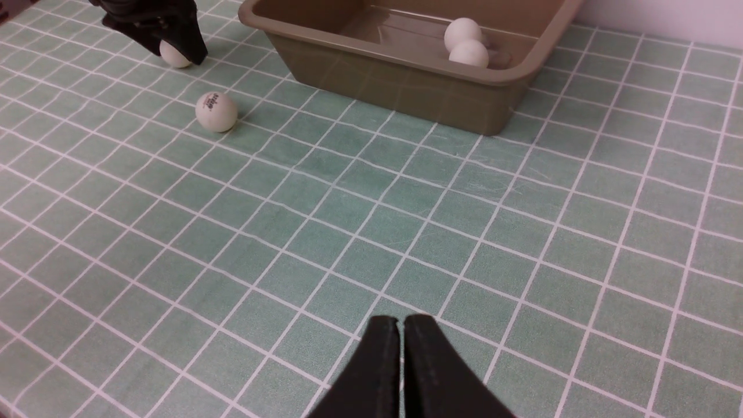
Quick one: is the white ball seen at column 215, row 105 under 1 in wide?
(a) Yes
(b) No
(b)

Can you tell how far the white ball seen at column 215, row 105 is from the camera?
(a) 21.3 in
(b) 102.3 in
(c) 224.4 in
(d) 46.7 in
(a)

